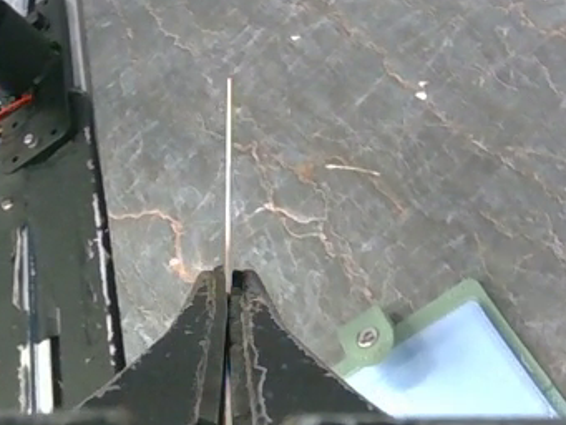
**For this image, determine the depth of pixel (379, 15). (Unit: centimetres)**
42.7 cm.

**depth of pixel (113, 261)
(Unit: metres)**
0.442 m.

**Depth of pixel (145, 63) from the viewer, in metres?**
0.529 m.

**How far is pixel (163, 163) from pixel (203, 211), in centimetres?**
5.9 cm.

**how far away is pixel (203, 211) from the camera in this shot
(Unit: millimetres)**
422 mm.

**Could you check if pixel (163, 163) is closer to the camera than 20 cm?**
No.

